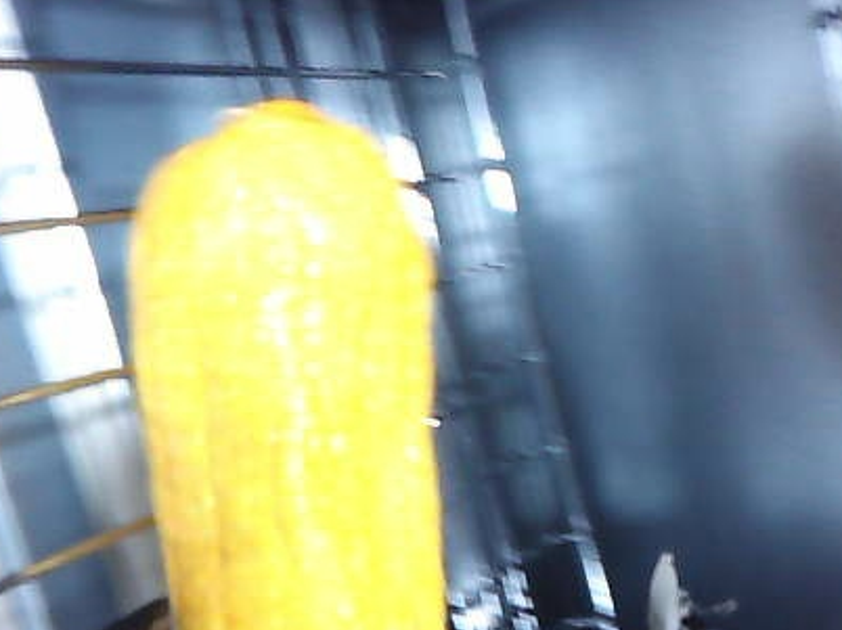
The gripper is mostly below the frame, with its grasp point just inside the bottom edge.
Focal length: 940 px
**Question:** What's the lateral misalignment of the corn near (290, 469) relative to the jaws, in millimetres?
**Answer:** 17 mm left to line up with the corn near (290, 469).

